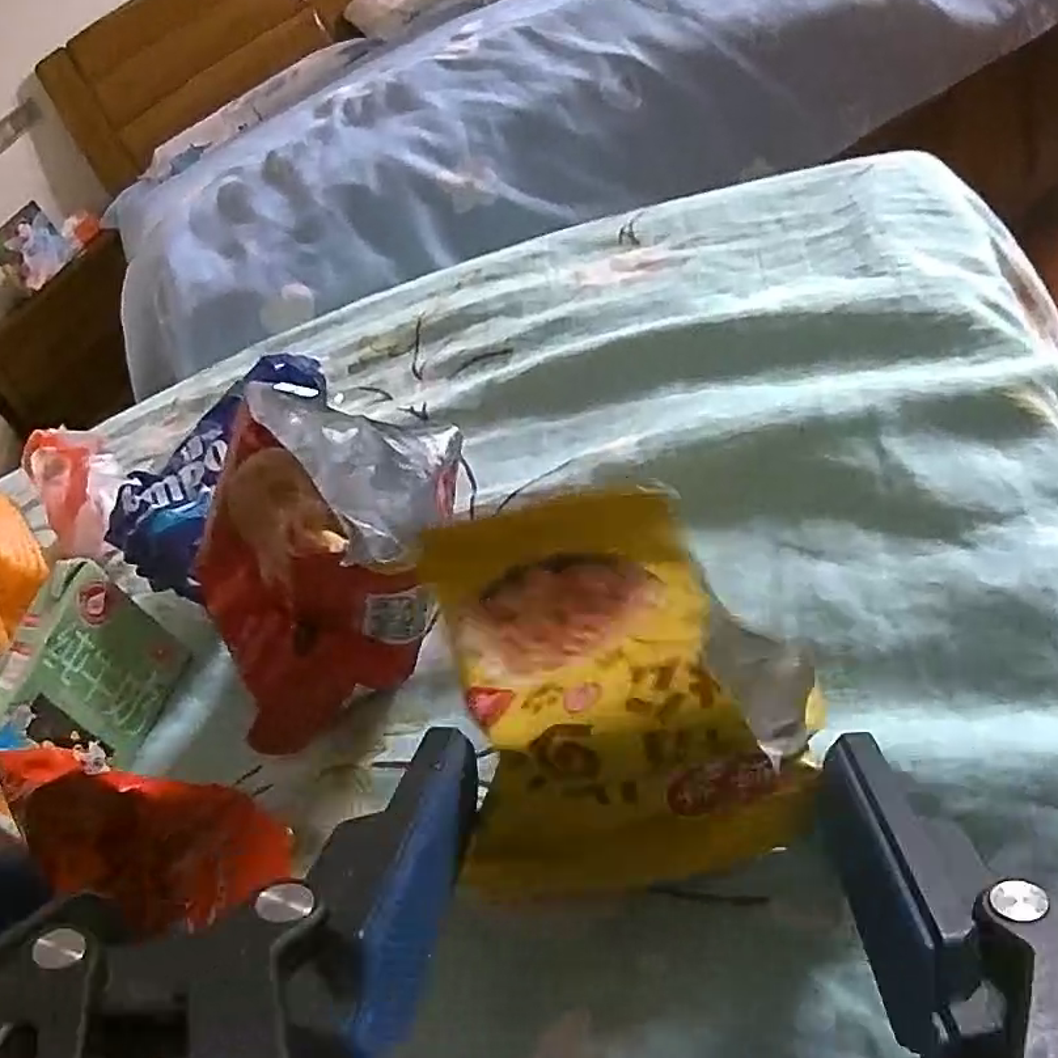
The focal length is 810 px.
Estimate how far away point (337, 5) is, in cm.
168.1
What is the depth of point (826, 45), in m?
0.567
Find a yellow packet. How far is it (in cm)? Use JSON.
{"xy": [585, 623], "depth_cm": 12.0}
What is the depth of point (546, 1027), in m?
0.108
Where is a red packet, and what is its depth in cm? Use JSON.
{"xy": [178, 854], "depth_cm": 13.4}
